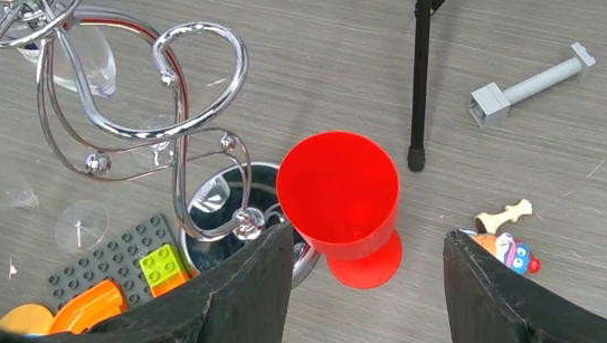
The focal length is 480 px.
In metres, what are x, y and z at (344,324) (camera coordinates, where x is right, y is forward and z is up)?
(0.039, 0.447, -0.143)

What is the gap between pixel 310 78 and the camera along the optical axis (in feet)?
1.881

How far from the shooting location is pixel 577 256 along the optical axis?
42.3 centimetres

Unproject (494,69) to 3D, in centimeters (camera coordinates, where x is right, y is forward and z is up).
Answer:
(21.7, 52.7, 11.6)

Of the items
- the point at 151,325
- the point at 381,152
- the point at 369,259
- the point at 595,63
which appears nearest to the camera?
the point at 151,325

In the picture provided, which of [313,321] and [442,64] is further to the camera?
[442,64]

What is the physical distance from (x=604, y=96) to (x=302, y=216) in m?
0.370

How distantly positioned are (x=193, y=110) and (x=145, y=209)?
0.417ft

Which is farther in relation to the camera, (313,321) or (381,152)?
(313,321)

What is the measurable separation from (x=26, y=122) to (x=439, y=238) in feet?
1.663

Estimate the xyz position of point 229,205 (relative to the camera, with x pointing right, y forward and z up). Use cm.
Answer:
(-7.2, 50.3, -3.4)

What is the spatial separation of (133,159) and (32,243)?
133 mm

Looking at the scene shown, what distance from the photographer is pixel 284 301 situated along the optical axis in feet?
0.449

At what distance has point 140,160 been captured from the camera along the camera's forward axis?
57.2cm

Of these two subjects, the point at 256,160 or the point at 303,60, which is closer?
the point at 256,160

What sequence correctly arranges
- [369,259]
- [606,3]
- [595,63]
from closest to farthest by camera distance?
[369,259]
[595,63]
[606,3]

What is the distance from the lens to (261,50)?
1.985 feet

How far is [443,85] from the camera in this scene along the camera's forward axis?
0.532m

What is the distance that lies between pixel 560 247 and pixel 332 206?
23.2 centimetres

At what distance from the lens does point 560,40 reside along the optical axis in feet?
1.722

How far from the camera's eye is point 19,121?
633 mm

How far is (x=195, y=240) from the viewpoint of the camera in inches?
19.40

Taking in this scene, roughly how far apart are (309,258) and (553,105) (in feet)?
1.011
